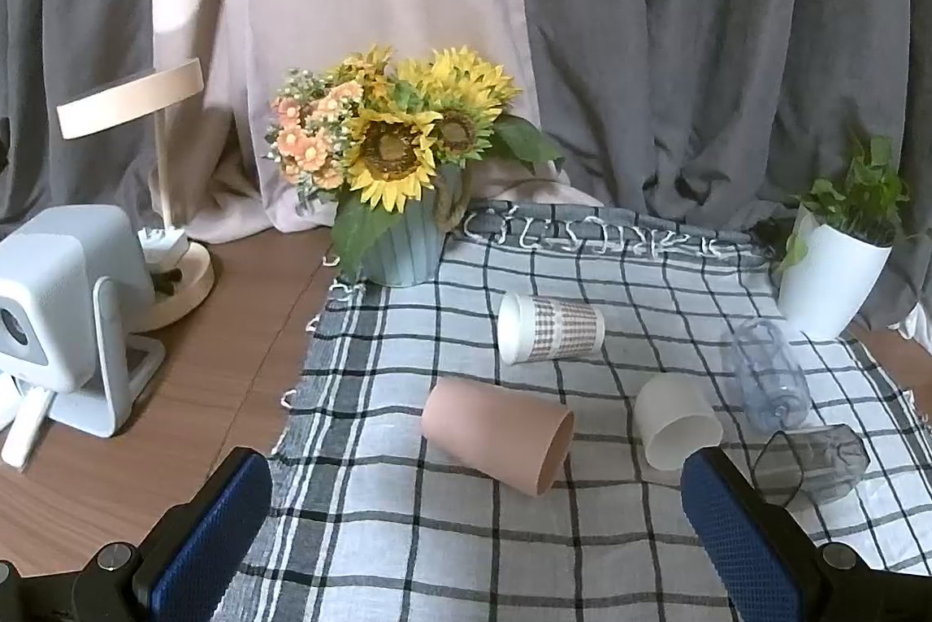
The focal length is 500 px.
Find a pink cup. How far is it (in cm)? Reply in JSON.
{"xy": [515, 437], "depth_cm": 34.0}
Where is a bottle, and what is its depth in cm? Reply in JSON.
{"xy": [773, 382], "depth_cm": 45.2}
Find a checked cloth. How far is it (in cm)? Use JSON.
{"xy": [407, 602], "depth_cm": 29.2}
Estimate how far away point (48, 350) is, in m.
0.290
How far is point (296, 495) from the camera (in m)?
0.355
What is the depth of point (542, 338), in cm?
46.0
